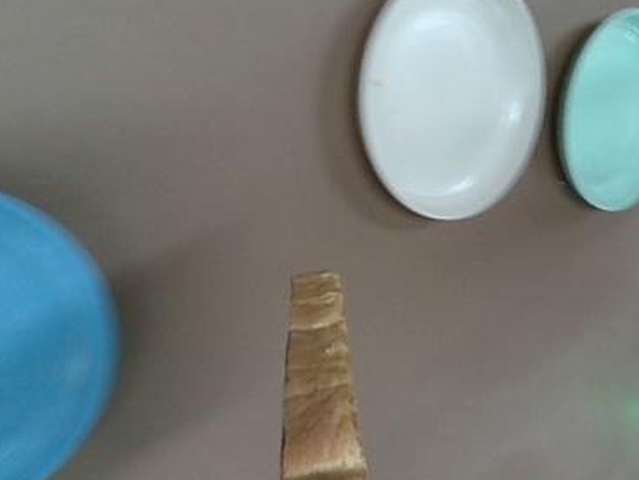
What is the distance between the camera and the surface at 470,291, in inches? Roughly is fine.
Around 25 in.

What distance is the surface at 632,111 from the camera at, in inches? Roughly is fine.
The surface at 632,111 sits about 29 in away.

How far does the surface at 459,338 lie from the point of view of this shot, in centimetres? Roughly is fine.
About 65 cm.

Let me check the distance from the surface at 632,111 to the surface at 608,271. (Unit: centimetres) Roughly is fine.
Straight line: 18 cm.

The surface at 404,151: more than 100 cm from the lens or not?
no

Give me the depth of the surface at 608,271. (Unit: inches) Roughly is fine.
It's roughly 31 in from the lens.

